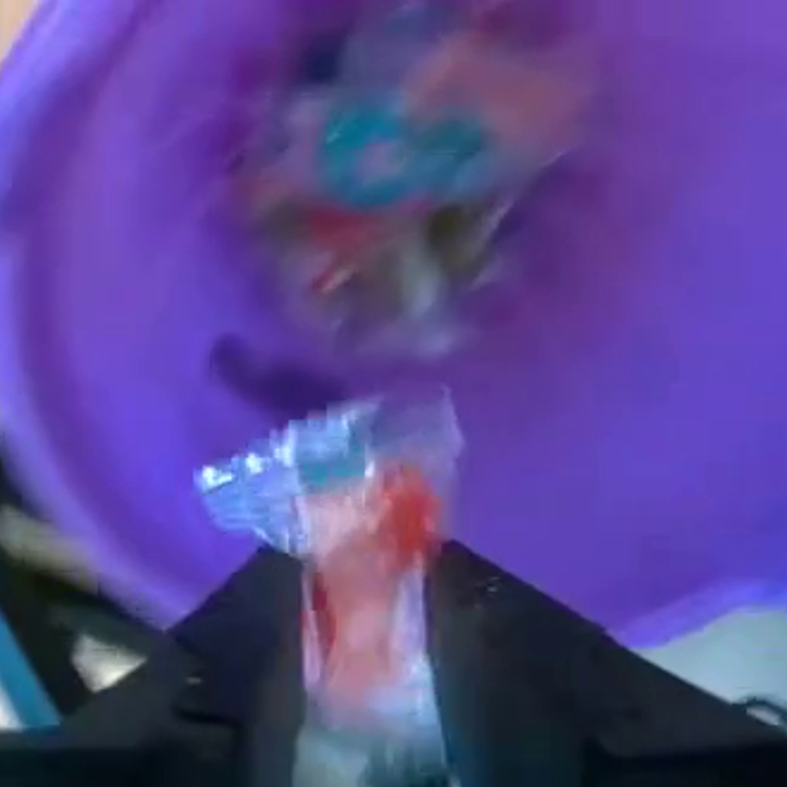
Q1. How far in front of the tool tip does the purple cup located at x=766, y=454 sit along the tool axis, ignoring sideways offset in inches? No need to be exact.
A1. 2

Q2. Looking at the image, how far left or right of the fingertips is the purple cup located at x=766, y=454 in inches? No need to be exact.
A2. 3 to the right

